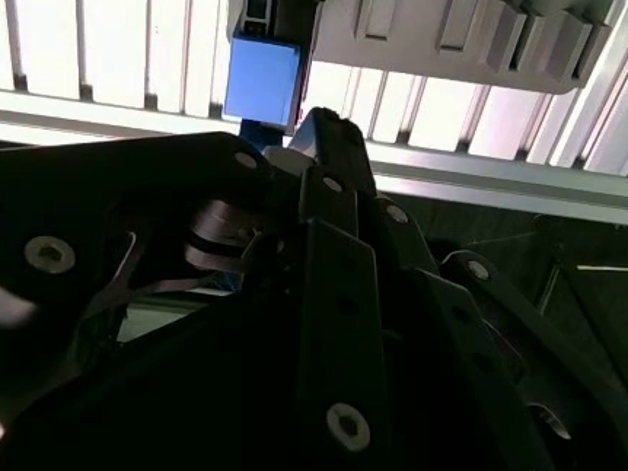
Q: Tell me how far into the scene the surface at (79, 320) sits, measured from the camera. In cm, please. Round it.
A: 7 cm
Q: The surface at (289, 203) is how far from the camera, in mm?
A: 119 mm
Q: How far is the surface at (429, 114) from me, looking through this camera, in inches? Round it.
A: 14 in
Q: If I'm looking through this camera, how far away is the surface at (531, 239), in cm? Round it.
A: 144 cm
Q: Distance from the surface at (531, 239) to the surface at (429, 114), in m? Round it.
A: 1.18 m
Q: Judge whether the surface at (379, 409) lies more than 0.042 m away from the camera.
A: yes
